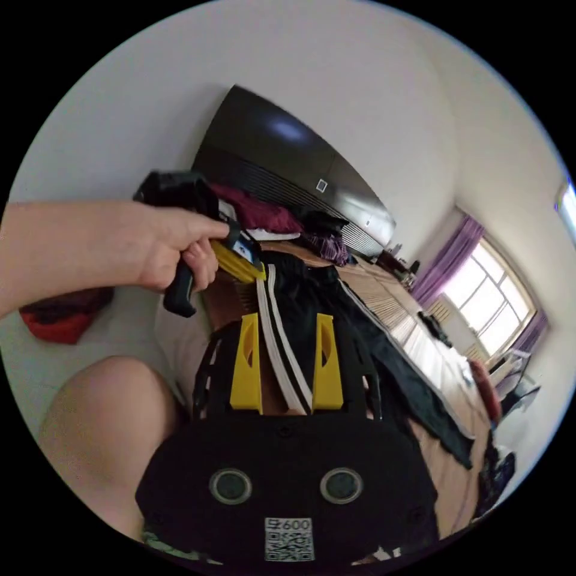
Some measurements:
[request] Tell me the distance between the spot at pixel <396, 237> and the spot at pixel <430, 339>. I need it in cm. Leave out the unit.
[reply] 223
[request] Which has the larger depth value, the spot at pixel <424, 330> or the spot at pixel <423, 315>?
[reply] spot at pixel <423, 315>
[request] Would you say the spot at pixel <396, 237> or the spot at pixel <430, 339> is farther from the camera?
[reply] spot at pixel <396, 237>
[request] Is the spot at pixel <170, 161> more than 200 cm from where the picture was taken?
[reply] No.
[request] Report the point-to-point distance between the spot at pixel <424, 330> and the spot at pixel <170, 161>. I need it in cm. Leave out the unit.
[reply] 228
